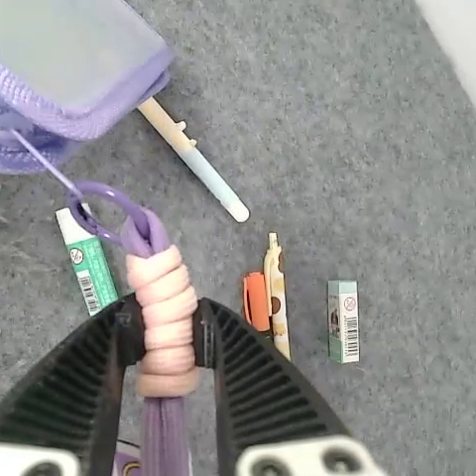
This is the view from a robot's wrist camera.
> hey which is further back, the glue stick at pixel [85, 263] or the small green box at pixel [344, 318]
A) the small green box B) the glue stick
A
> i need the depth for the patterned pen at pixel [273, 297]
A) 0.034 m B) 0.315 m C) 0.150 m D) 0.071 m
B
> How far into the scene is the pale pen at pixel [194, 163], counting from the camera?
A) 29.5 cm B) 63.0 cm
A
